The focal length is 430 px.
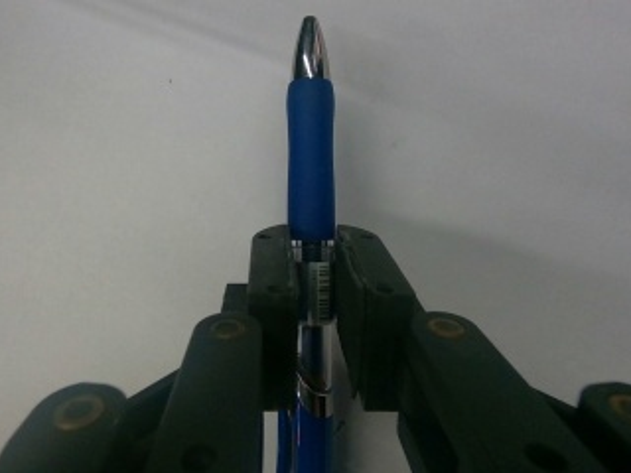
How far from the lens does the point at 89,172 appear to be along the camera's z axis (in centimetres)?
14.3

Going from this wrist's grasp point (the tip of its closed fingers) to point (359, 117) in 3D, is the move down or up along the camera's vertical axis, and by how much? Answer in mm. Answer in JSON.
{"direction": "up", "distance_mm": 40}

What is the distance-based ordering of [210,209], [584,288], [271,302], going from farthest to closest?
[210,209] > [584,288] > [271,302]

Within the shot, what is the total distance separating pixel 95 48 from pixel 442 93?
0.116m

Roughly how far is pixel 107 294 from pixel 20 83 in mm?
86

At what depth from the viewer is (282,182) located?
5.02 inches

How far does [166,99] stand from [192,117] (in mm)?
11

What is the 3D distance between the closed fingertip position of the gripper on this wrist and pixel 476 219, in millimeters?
45

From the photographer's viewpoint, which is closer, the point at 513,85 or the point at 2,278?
the point at 513,85

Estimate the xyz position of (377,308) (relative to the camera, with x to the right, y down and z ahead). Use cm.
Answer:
(1.0, 1.2, 7.2)

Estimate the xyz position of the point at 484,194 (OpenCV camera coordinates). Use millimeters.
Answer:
(43, -11, 116)

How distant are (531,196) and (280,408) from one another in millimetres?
82

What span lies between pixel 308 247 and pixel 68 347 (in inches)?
4.36

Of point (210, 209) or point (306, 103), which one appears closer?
point (306, 103)

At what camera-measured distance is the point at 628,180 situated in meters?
0.109

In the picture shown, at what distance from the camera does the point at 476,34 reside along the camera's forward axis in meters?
0.115

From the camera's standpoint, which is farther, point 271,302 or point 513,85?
point 513,85

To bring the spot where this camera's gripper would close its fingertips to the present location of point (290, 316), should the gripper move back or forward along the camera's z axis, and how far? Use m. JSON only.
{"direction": "back", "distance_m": 0.043}

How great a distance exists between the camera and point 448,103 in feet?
0.384

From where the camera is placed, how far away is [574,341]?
0.368 ft

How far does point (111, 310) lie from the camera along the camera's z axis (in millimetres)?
142

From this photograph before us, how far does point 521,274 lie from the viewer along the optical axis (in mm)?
114

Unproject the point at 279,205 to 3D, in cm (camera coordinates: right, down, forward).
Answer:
(-1.1, -0.9, 12.8)

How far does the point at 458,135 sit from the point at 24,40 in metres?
0.156

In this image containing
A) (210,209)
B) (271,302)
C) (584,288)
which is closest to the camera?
(271,302)

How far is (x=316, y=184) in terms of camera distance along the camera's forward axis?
86 millimetres

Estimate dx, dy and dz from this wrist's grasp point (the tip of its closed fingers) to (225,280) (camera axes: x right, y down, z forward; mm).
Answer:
(-26, 8, 20)
